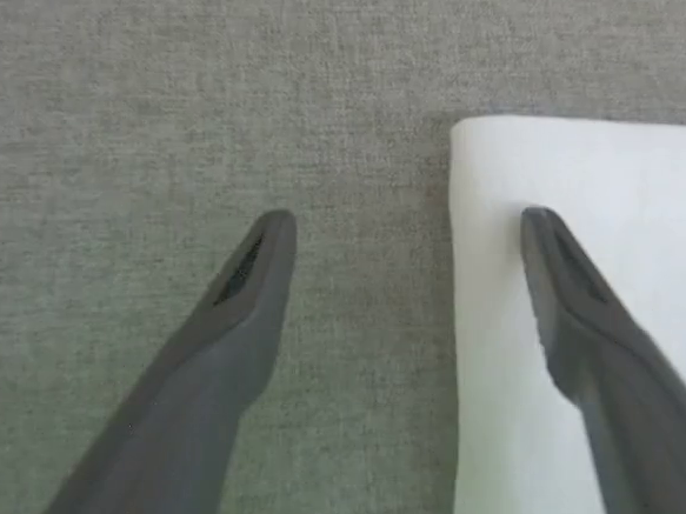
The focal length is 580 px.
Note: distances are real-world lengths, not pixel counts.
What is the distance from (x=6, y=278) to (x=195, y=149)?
0.048 meters

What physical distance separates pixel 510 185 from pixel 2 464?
4.89 inches

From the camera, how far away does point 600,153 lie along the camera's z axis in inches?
5.46

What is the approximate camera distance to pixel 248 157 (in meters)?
0.133

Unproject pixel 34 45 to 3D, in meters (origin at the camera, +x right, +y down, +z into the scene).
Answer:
(-0.070, -0.048, 0.131)

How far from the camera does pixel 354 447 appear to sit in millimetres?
132

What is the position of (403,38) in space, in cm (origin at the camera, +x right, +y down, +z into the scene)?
(1.4, -5.4, 13.7)

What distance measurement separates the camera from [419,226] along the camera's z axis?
135 millimetres

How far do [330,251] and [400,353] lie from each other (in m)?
0.028

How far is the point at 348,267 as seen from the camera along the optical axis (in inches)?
5.24

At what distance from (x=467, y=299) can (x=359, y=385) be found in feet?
0.101

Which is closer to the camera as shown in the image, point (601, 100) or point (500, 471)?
point (500, 471)

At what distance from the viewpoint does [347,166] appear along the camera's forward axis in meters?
0.134

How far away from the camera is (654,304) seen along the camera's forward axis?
0.137 meters

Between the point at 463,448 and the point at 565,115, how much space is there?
83 millimetres

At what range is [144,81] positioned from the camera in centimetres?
13.2

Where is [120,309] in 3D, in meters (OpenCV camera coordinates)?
(-0.048, 0.011, 0.130)

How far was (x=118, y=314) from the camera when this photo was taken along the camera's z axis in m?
0.130
